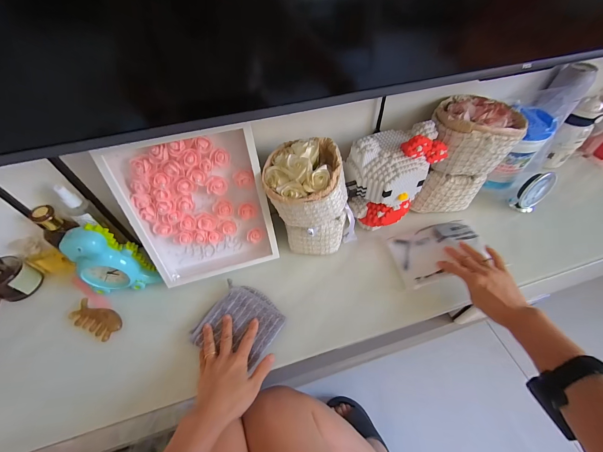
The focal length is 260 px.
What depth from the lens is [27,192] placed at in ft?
1.435

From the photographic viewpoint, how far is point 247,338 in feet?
1.375

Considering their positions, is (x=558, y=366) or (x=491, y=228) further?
(x=491, y=228)

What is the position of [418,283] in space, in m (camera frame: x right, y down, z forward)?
(0.215, 0.106, 0.488)

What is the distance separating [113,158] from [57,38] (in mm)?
540

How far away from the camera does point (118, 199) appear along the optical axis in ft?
1.306

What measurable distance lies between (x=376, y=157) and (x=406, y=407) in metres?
0.801

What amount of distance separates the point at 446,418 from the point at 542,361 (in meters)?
0.574

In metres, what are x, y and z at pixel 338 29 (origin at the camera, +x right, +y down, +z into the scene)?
(0.286, -1.530, 2.055)

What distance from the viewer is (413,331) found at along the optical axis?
28.53 inches

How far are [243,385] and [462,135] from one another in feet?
1.701

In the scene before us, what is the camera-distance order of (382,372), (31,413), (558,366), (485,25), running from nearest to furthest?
(558,366)
(31,413)
(382,372)
(485,25)

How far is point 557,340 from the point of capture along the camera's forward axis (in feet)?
1.092

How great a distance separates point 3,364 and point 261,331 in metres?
0.424

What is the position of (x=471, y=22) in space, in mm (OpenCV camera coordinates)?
(1019, -1219, 1580)

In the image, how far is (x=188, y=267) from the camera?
1.693 feet

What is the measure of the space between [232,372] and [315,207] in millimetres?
268

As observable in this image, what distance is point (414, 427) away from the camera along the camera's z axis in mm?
794

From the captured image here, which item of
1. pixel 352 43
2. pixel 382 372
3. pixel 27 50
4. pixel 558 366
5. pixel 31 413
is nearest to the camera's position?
pixel 558 366

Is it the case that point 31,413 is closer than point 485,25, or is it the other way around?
point 31,413

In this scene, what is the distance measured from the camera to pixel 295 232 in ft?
1.637

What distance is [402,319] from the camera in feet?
1.562

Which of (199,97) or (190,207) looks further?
(199,97)
